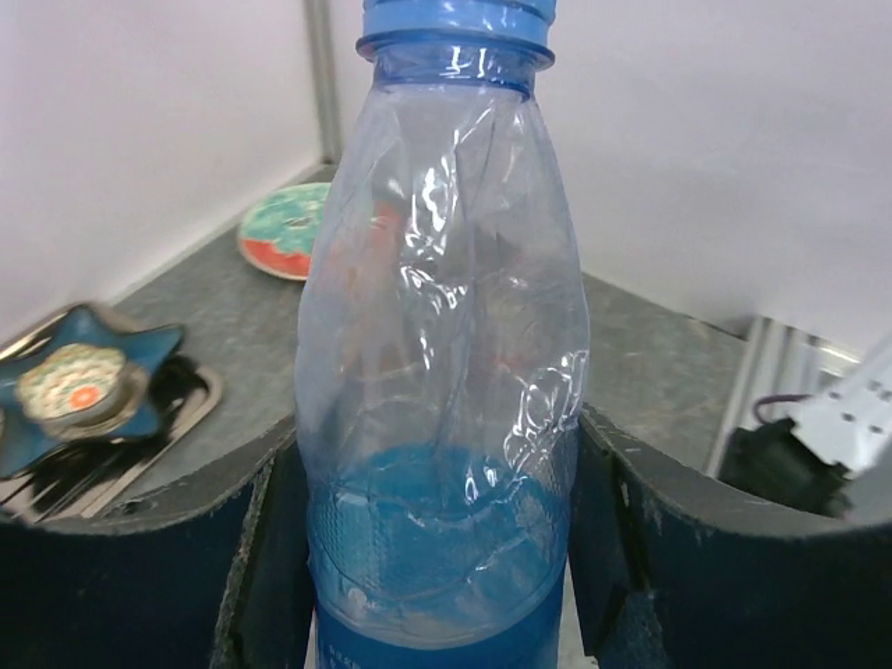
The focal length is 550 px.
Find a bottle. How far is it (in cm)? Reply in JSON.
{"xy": [443, 319], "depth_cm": 8.4}
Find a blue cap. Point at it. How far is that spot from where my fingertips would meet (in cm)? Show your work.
Where the fingertips would meet: at (448, 404), depth ≈ 14.9 cm
Blue cap: at (509, 27), depth ≈ 8.2 cm
Ahead = object depth - fingertip depth = 8.2 - 14.9 = -6.7 cm
Right of the fingertips ≈ 1.0 cm
Down from the fingertips ≈ -6.6 cm
Straight-line distance = √(ahead² + right² + down²) = √((-6.7)² + 1.0² + (-6.6)²) = 9.5 cm
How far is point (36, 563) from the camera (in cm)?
3.1
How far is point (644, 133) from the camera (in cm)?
66.7
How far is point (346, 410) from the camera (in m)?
0.09
